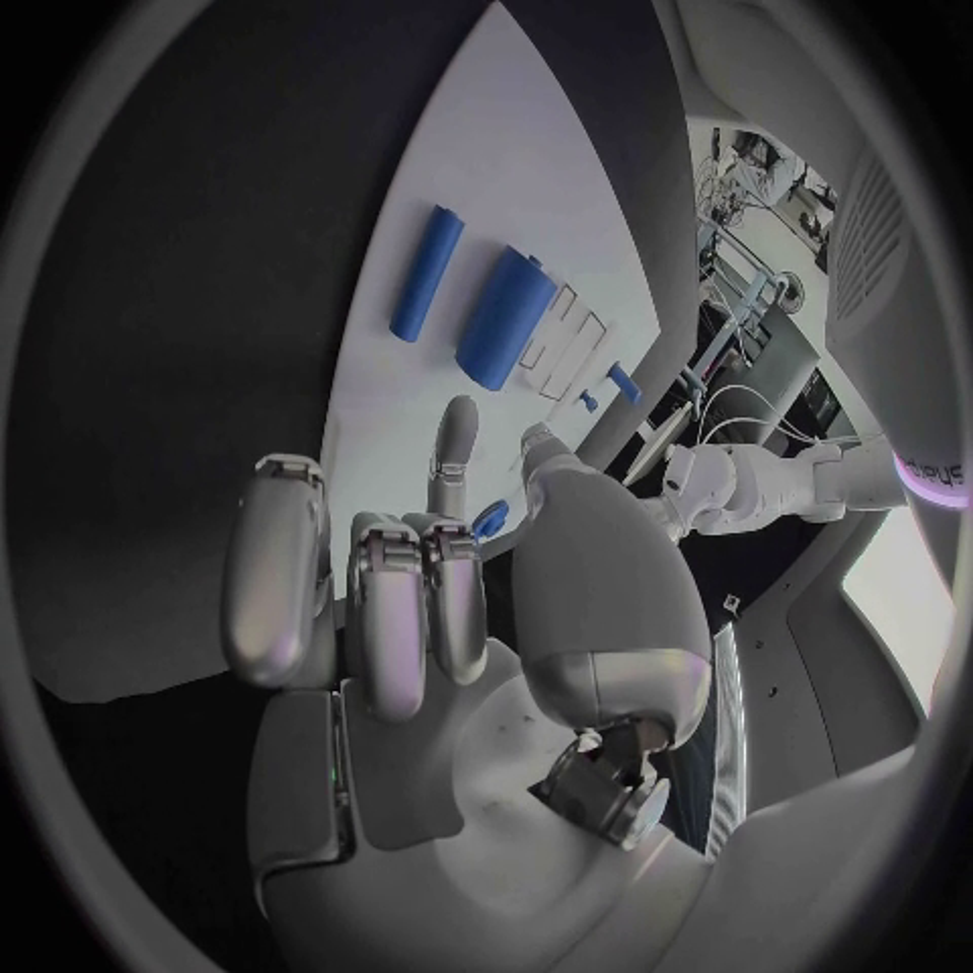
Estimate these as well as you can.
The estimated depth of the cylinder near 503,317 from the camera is 5.0 in.
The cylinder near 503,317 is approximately 1.3 in in width.
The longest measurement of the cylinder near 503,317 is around 2.3 in.
